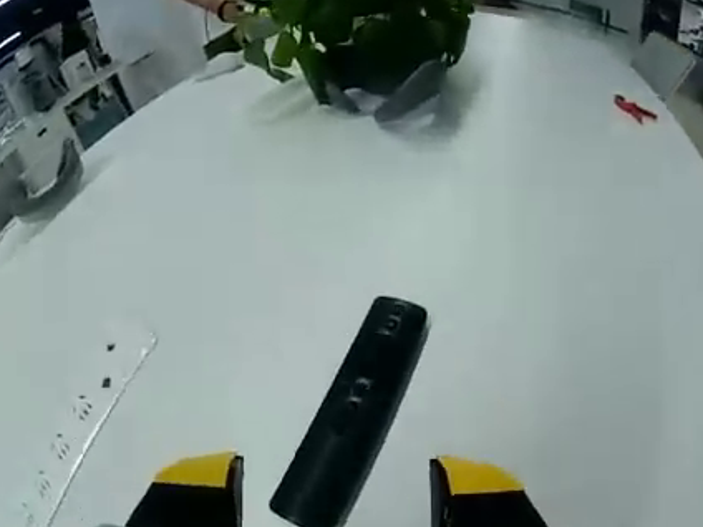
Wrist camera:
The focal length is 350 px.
### Between the surface at x=630, y=217 and the surface at x=267, y=48, how far is it in inches? Return JSON.
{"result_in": 19.0}

### Between the surface at x=317, y=159 and the surface at x=189, y=257, how far is it in inches? Return JSON.
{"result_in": 6.8}

### Between the surface at x=239, y=368 and the surface at x=470, y=287, how far is it in inches? Return JSON.
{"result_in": 6.7}

### distance camera the surface at x=357, y=526
In inches, please. Return JSON.
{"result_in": 5.9}

### Compare the depth of the surface at x=630, y=217 and the surface at x=239, y=368; which is closer to the camera? Return JSON.
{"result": "surface at x=239, y=368"}

### What's the z-distance of the surface at x=189, y=257 from the camera in inches? Return JSON.
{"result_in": 11.9}

### Estimate how far from the lens the surface at x=267, y=48 is. In inches, please. Return JSON.
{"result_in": 16.0}

